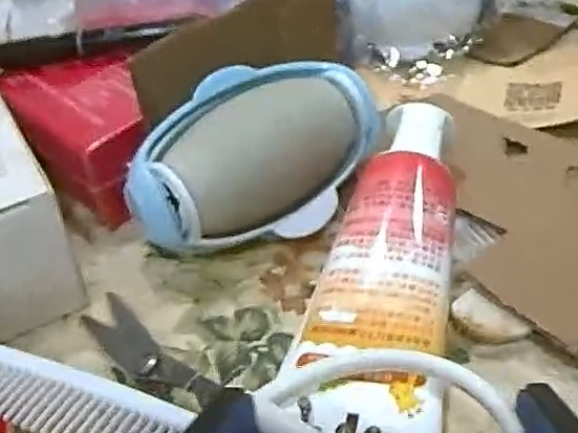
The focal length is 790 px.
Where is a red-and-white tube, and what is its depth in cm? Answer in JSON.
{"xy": [392, 243], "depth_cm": 21.1}
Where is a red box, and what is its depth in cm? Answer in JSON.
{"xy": [78, 128], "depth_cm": 24.5}
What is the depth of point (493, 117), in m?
0.29
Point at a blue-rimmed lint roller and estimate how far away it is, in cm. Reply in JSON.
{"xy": [251, 154], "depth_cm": 23.0}
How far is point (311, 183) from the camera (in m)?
0.24
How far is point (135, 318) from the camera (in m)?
0.22
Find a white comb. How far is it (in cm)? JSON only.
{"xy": [25, 395], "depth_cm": 17.0}
